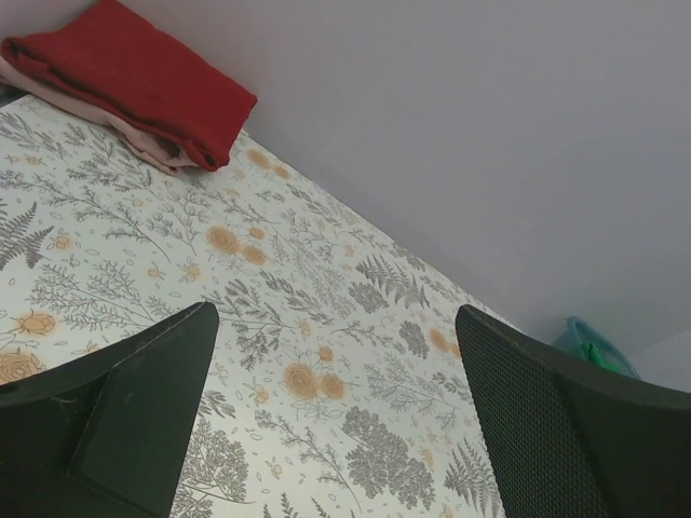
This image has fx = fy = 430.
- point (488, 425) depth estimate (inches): 4.6
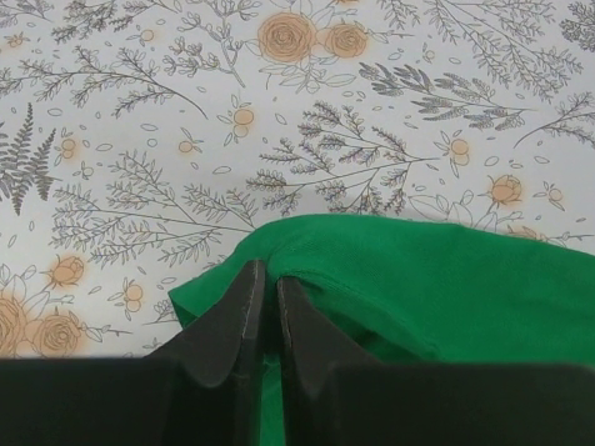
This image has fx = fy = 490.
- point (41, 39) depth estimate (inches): 13.1
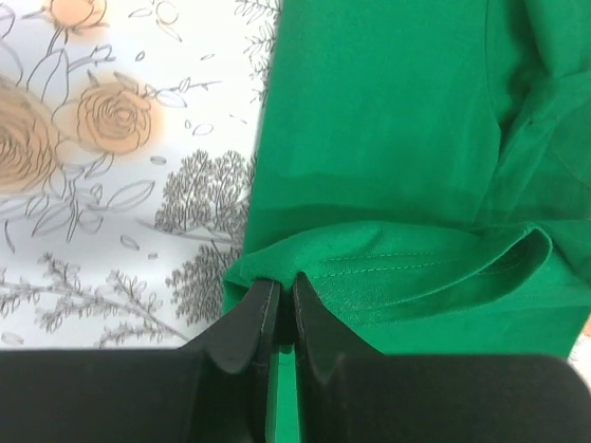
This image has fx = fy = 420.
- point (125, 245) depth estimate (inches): 6.8
